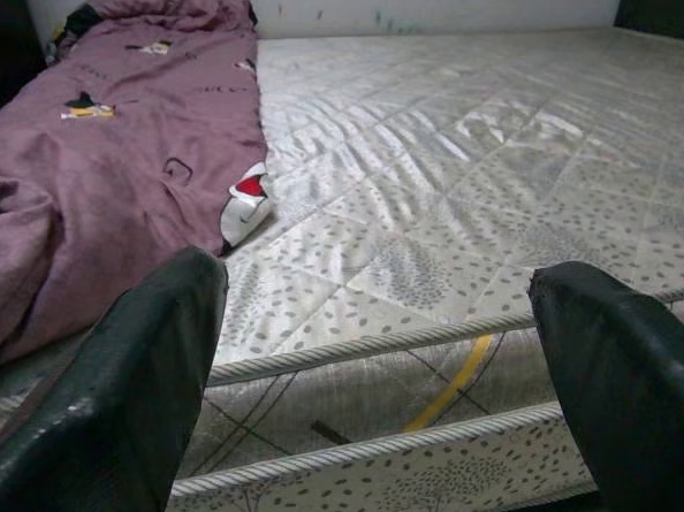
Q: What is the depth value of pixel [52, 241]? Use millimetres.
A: 300 millimetres
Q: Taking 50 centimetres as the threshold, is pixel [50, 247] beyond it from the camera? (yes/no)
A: no
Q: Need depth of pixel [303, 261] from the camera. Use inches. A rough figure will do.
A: 17 inches
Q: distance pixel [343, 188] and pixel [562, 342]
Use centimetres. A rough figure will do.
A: 47 centimetres
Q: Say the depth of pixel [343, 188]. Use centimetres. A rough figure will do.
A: 55 centimetres
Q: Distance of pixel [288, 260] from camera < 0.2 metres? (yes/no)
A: no
